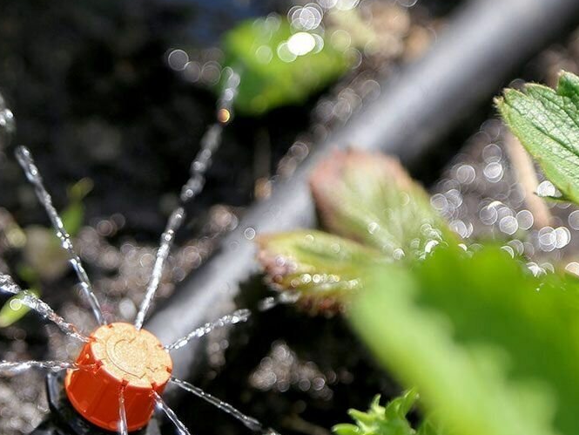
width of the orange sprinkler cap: 0.017 meters
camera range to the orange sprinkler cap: 0.247 meters
